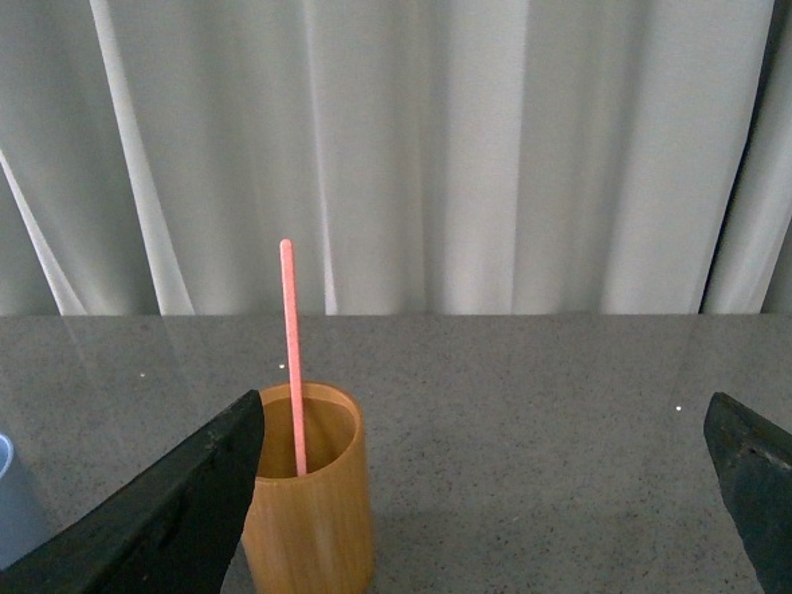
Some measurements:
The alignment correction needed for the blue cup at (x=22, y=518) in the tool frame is 0.259 metres left and 0.217 metres down.
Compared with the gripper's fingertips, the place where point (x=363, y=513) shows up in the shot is lower.
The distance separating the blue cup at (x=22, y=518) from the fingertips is 0.364 metres.
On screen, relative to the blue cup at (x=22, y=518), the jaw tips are higher.
